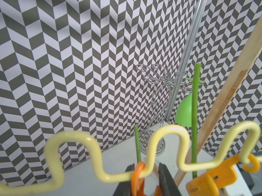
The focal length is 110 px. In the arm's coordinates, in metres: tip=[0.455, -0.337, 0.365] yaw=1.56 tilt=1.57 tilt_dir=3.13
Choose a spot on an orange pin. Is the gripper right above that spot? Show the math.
Orange pin: at (136, 171)
Spot straight below the gripper: (140, 167)
Error right in the picture ≈ -0.005 m
Error up in the picture ≈ -0.013 m
Picture right, in the arm's axes = (cos(yaw), sin(yaw)) = (cos(1.56), sin(1.56)) = (0.011, 1.000)
Picture up, in the arm's axes = (-sin(yaw), cos(yaw)) = (-1.000, 0.011)
Move = error right * picture right + error up * picture up = -0.005 * (0.011, 1.000) + (-0.013) * (-1.000, 0.011) = (0.013, -0.005) m
New position = tip + move = (0.455, -0.337) + (0.013, -0.005) = (0.468, -0.342) m
Distance to move = sqrt(0.013^2 + (-0.005)^2) = 0.014 m
Lined up (within 0.02 m)? 0.014 < 0.02, so yes
